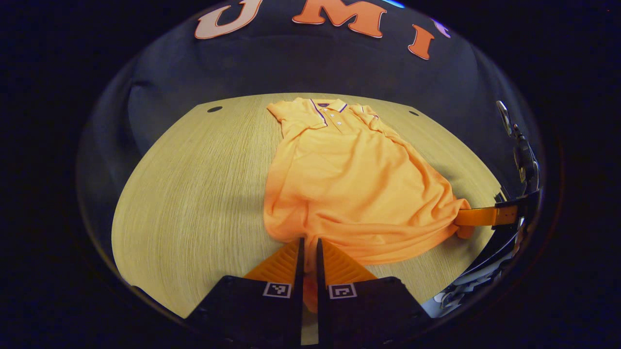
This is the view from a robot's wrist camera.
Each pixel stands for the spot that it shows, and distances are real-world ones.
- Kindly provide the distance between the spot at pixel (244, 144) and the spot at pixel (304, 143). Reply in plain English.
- It comes to 11.4 cm.
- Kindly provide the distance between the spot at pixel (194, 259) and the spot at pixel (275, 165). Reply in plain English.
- It comes to 18.8 cm.
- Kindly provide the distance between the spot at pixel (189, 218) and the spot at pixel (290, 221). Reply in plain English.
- It comes to 13.7 cm.
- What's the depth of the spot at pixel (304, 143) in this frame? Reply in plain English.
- 27.4 cm, roughly.
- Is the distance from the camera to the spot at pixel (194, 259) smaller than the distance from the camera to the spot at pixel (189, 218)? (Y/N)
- Y
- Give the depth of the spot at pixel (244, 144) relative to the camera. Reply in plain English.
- Somewhere near 27.0 cm.
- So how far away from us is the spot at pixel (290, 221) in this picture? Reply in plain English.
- Roughly 16.3 cm from the viewpoint.
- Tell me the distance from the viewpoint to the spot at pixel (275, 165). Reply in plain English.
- Estimated at 22.8 cm.
